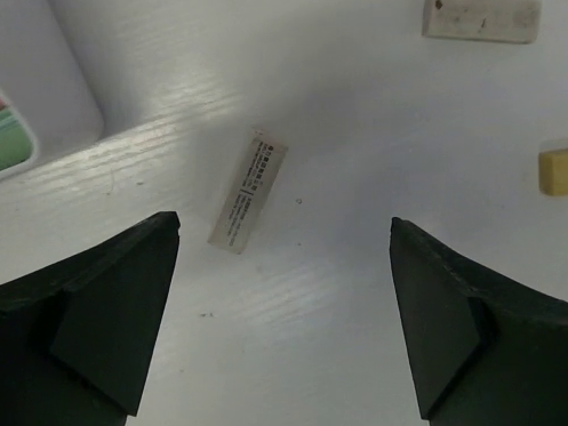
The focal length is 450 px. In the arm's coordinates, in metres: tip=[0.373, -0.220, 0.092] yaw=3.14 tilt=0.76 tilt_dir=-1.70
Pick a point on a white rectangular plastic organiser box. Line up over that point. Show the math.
White rectangular plastic organiser box: pixel (16, 109)
Where the gripper would land: (272, 200)
Error right in the picture ≈ -0.079 m
Error up in the picture ≈ 0.039 m
Picture right, in the arm's axes = (cos(yaw), sin(yaw)) = (cos(3.14), sin(3.14)) = (-1.000, 0.002)
Picture up, in the arm's axes = (-sin(yaw), cos(yaw)) = (-0.002, -1.000)
Move = error right × picture right + error up × picture up = -0.079 × (-1.000, 0.002) + 0.039 × (-0.002, -1.000) = (0.079, -0.039) m
Target = tip + move = (0.373, -0.220) + (0.079, -0.039) = (0.452, -0.259) m
Distance to move = √(0.079² + (-0.039)²) = 0.088 m
Lined up before moving (within 0.02 m)? 0.088 ≥ 0.02, so no
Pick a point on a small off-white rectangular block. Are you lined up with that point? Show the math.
Small off-white rectangular block: pixel (455, 15)
Where the gripper would land: (272, 200)
Error right in the picture ≈ 0.086 m
Error up in the picture ≈ 0.084 m
Picture right, in the arm's axes = (cos(yaw), sin(yaw)) = (cos(3.14), sin(3.14)) = (-1.000, 0.002)
Picture up, in the arm's axes = (-sin(yaw), cos(yaw)) = (-0.002, -1.000)
Move = error right × picture right + error up × picture up = 0.086 × (-1.000, 0.002) + 0.084 × (-0.002, -1.000) = (-0.086, -0.084) m
Target = tip + move = (0.373, -0.220) + (-0.086, -0.084) = (0.287, -0.304) m
Distance to move = √((-0.086)² + (-0.084)²) = 0.120 m
Lined up (within 0.02 m)? 0.120 ≥ 0.02, so no
